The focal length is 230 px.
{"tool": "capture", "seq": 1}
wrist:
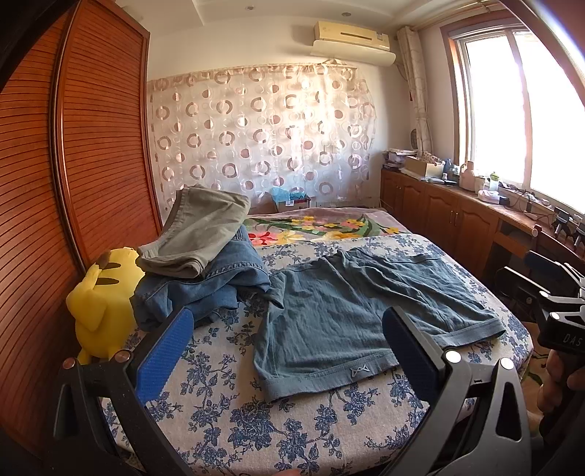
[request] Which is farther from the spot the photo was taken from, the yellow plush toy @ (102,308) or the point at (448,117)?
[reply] The point at (448,117)
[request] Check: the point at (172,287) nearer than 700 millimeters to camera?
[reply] Yes
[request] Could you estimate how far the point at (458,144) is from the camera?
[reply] About 1412 millimeters
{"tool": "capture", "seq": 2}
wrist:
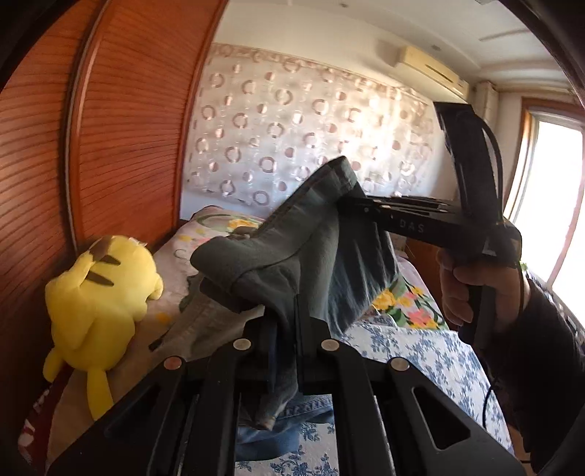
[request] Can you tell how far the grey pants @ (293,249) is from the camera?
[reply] About 135 millimeters
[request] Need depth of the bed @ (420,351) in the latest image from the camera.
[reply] About 342 millimeters
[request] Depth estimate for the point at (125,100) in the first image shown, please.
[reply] About 725 millimeters
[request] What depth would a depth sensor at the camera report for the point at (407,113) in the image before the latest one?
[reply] About 1895 millimeters
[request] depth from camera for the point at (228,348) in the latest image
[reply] About 73 millimeters
